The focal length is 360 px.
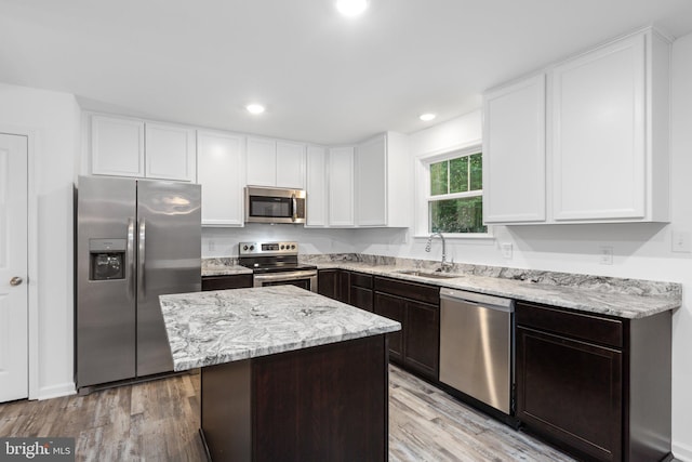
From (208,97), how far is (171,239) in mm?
1283

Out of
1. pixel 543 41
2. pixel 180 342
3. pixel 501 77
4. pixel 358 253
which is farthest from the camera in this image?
pixel 358 253

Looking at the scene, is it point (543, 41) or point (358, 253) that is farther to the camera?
point (358, 253)

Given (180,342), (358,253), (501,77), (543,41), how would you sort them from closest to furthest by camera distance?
(180,342)
(543,41)
(501,77)
(358,253)

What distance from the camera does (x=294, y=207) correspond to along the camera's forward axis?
4.30 m

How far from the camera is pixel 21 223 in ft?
8.94

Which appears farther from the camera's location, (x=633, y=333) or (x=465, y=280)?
(x=465, y=280)

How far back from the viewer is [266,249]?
14.5 ft

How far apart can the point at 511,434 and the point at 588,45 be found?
2466 millimetres

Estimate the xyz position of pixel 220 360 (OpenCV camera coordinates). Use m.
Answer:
(-0.39, 0.40, 1.11)

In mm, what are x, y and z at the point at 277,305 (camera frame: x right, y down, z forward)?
(-369, 401, 1917)

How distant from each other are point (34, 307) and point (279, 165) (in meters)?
2.63

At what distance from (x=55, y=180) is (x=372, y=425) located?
3.03 metres

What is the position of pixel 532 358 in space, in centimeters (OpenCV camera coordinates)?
(115, 79, 221)

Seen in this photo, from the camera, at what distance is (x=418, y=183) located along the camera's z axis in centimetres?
402

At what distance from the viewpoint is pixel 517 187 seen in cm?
261

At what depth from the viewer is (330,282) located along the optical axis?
421 cm

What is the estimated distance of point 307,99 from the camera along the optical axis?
3053mm

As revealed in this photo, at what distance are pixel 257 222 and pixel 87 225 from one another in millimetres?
1638

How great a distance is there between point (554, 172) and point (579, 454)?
1702 millimetres

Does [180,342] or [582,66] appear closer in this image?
[180,342]

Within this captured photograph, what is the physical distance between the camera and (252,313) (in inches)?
68.1

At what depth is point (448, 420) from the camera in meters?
2.45
